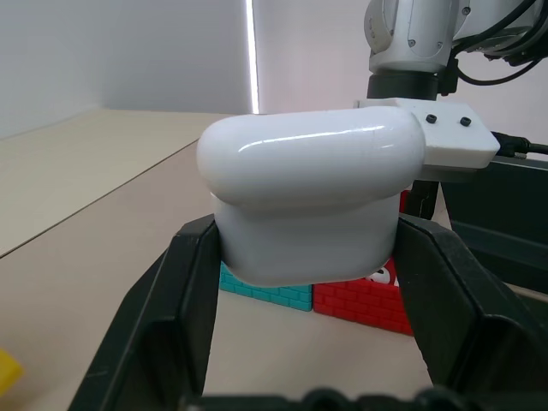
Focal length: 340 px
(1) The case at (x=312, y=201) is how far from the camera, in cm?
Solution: 7.7 centimetres
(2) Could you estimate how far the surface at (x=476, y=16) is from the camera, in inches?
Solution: 8.4 inches
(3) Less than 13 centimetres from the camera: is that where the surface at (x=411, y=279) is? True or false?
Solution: true
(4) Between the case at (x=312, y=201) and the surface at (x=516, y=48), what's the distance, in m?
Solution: 0.259 metres
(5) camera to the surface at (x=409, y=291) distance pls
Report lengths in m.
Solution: 0.083 metres
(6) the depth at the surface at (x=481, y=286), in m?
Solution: 0.063 metres
